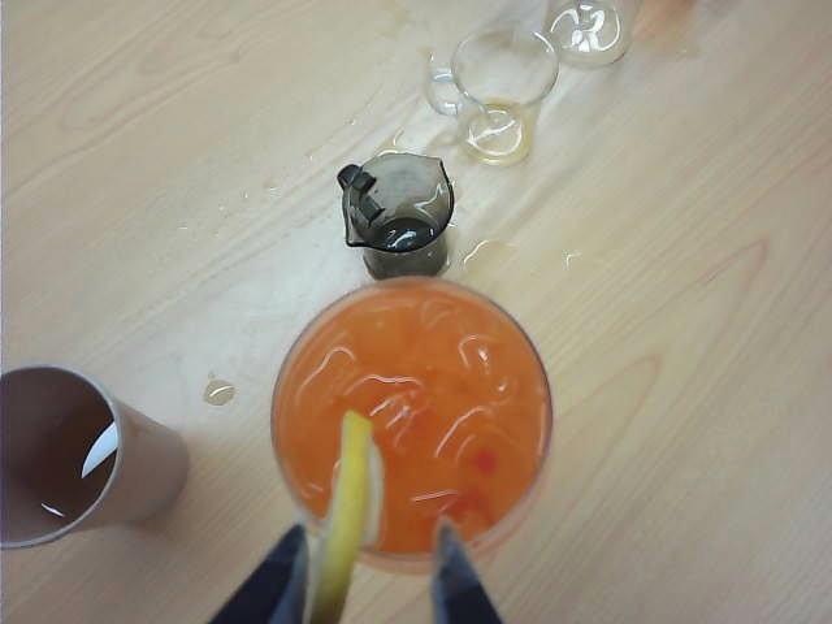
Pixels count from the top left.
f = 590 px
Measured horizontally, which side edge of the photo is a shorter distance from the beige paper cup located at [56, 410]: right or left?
left
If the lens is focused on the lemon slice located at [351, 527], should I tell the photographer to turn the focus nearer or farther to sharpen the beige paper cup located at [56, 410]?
farther
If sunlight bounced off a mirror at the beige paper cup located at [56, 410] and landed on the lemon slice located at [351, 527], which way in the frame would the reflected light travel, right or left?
right
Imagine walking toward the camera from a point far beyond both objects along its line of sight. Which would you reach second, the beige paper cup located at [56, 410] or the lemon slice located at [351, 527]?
the lemon slice
